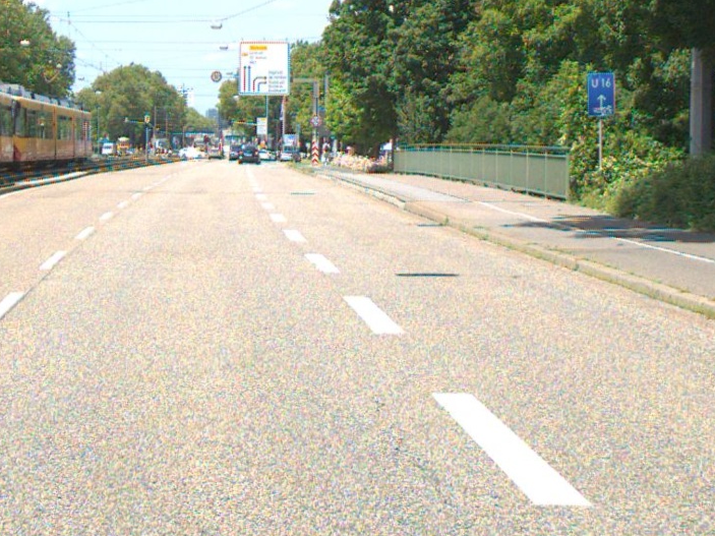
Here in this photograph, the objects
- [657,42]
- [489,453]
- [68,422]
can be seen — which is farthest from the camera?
[657,42]

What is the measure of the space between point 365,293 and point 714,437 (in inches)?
299

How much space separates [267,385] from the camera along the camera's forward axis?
33.5ft

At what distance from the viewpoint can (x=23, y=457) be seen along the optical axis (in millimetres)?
7699

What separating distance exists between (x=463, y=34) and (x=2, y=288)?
2382 inches

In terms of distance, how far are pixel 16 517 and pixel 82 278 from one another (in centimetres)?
1106

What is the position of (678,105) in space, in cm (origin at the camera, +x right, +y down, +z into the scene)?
(707, -344, 3677)

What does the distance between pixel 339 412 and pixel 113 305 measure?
18.9 ft

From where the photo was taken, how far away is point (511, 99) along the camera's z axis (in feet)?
224

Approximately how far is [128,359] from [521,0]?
57.0 meters

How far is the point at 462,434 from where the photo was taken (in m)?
8.64

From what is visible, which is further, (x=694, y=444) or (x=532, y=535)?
(x=694, y=444)

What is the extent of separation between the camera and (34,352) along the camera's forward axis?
11.4m

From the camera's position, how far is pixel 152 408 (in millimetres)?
9274

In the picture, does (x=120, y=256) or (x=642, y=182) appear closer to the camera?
(x=120, y=256)

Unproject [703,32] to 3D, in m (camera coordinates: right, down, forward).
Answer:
(6.23, -4.06, 30.01)

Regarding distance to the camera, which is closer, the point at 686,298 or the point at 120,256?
the point at 686,298

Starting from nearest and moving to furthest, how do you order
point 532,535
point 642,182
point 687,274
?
point 532,535
point 687,274
point 642,182

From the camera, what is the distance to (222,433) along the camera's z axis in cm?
848

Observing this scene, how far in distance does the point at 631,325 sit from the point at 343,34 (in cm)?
6386

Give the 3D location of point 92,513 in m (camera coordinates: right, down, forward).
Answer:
(-1.09, 0.96, 6.77)

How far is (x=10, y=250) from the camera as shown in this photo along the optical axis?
2138cm

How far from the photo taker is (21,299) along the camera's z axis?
15.0m
